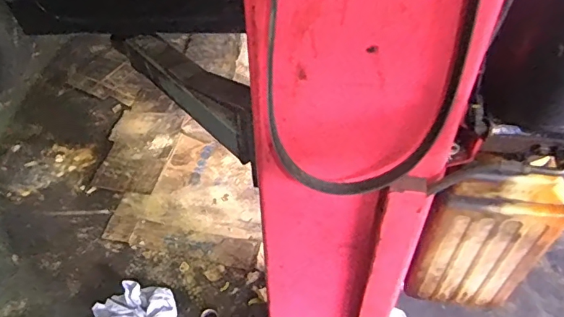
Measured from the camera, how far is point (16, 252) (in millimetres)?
1951

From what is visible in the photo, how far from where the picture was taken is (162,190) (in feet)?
7.253

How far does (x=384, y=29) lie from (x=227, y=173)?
69.57 inches

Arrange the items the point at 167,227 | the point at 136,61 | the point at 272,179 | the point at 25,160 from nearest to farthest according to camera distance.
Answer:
the point at 272,179
the point at 136,61
the point at 167,227
the point at 25,160

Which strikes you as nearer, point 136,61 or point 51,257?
point 136,61

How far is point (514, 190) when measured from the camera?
79.7 cm

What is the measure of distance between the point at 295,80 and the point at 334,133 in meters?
0.107

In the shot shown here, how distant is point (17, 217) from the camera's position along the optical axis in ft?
6.789

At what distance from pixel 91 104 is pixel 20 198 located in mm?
747

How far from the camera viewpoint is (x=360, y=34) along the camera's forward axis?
1.967 ft

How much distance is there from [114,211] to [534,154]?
1.796m

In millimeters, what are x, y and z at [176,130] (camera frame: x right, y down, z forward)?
(-565, -148, 2499)

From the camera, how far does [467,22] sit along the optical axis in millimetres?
568

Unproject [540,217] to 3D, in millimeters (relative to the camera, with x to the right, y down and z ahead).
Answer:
(398, 94, 805)

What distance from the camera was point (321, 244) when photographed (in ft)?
3.071

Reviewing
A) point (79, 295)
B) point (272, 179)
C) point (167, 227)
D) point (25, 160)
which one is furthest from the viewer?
point (25, 160)

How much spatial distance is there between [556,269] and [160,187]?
5.485 ft

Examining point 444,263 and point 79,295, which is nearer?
point 444,263

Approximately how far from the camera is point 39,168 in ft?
7.614

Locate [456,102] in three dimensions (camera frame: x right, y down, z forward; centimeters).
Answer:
(22.0, -7.0, 65.7)

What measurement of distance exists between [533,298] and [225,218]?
1223 mm

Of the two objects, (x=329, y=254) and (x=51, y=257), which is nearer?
(x=329, y=254)

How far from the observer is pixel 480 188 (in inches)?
31.48
